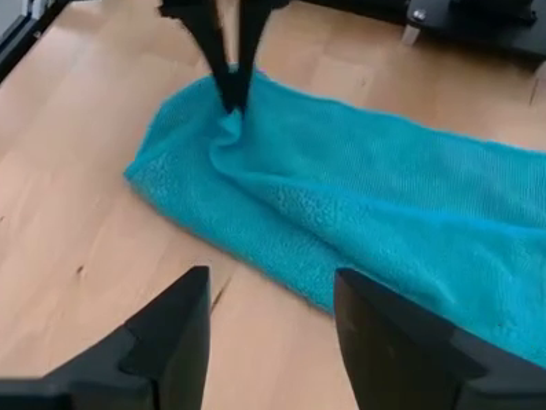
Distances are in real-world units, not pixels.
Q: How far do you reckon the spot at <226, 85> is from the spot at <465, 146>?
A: About 7.0 inches apart.
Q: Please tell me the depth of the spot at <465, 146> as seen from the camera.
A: Roughly 13.3 inches.
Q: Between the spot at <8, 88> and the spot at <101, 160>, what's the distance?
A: Somewhere around 4.3 inches.
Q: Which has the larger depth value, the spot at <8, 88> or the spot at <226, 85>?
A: My answer is the spot at <8, 88>.
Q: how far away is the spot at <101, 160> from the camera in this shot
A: That's 12.4 inches.
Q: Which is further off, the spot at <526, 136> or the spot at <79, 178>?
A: I'd go with the spot at <526, 136>.
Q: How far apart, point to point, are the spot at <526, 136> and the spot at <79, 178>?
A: I'd say 12.9 inches.
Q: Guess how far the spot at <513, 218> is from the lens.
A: Maybe 12.3 inches.
